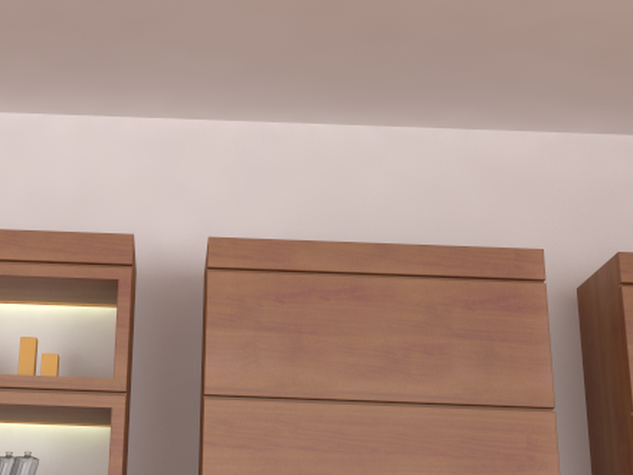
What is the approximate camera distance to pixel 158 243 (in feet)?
12.4

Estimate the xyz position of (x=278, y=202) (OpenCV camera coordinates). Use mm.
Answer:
(-116, -107, 3870)

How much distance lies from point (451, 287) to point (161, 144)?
102 cm

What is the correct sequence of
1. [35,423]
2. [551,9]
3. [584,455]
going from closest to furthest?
[551,9] < [35,423] < [584,455]

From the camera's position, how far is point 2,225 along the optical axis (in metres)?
3.75

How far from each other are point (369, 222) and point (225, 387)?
0.82m

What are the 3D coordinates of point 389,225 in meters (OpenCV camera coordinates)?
(0.21, -0.04, 3.89)

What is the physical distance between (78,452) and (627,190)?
1.83 meters

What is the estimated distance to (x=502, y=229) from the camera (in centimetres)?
393

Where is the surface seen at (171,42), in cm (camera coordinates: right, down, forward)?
(-39, -53, 342)

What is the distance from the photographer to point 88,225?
378 cm

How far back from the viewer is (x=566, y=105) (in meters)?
3.85

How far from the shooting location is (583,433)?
12.3 feet

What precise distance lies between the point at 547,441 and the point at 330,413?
55cm

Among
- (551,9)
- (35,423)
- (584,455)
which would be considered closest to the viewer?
(551,9)

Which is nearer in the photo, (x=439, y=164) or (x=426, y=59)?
(x=426, y=59)

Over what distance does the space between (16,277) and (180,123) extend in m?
0.82

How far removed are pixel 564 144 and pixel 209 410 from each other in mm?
1472

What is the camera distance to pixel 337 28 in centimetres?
335

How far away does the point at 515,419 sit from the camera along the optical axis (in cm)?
337

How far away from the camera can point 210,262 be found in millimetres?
3402

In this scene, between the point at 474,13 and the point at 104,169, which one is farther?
the point at 104,169
